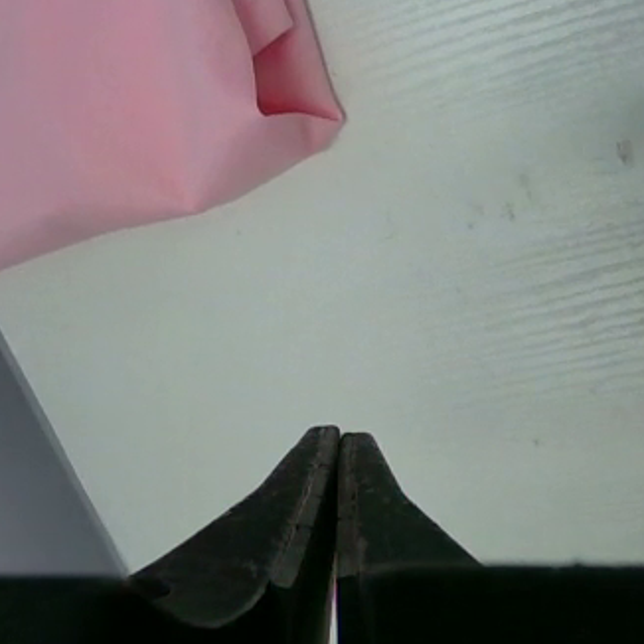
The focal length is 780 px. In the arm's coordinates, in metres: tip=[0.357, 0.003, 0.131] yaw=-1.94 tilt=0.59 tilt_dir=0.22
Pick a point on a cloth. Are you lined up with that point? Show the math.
Cloth: pixel (10, 64)
Going straight down, the gripper lands at: (477, 274)
Offset right in the image: about -0.157 m
Offset up in the image: about 0.062 m
Image right, in the arm's axes = (cos(yaw), sin(yaw)) = (cos(-1.94), sin(-1.94)) = (-0.361, -0.933)
Image up, in the arm's axes = (-sin(yaw), cos(yaw)) = (0.933, -0.361)
Move = offset right * image right + offset up * image up = -0.157 * (-0.361, -0.933) + 0.062 * (0.933, -0.361) = (0.115, 0.124) m
New position = tip + move = (0.357, 0.003) + (0.115, 0.124) = (0.472, 0.127) m
Distance to move = sqrt(0.115^2 + 0.124^2) = 0.169 m
Lined up (within 0.02 m)? 0.169 >= 0.02, so no
